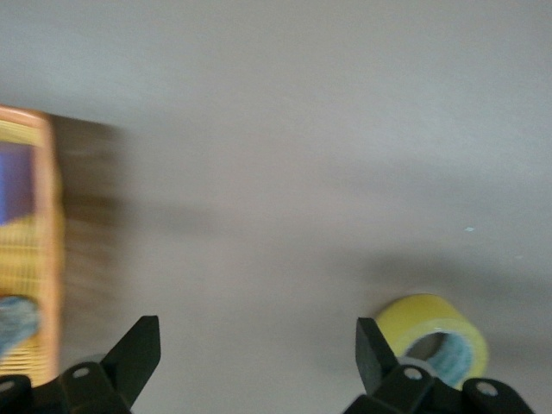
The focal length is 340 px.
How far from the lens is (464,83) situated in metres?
0.325

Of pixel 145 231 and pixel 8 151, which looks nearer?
pixel 8 151

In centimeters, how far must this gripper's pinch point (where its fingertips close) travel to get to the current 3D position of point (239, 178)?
19.9

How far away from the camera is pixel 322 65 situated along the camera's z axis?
1.034 feet

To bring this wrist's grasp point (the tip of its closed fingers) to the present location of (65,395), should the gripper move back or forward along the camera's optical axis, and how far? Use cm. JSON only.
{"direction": "back", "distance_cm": 7.0}

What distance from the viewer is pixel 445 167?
13.52 inches

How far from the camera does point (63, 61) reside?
0.995 feet

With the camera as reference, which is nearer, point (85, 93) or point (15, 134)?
point (15, 134)

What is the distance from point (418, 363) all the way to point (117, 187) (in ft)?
1.282

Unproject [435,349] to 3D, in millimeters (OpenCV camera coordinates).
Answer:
(185, 164, 390)

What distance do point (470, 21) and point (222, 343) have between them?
1.363 ft

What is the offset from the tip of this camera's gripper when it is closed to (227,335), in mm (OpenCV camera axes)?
(-48, 78, 213)

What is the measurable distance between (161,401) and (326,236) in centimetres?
27.7

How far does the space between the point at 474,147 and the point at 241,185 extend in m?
0.242

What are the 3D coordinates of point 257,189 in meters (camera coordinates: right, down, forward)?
(-0.022, -0.022, 0.340)

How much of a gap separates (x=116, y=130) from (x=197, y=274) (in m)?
0.165

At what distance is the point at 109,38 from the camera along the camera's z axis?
0.988 feet

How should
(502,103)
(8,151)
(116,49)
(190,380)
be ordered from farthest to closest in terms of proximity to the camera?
1. (190,380)
2. (502,103)
3. (116,49)
4. (8,151)

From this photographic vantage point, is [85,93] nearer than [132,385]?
No

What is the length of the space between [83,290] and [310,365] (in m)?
0.267

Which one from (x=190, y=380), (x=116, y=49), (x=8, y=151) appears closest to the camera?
(x=8, y=151)

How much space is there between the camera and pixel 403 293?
0.375 m

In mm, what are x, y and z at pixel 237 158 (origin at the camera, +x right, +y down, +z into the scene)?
(-41, -52, 332)

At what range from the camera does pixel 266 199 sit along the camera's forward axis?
13.50 inches

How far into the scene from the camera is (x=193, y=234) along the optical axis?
34.7 centimetres

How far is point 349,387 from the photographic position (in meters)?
0.401

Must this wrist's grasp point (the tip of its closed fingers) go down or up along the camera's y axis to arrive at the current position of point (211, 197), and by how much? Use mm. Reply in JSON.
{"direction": "up", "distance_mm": 76}
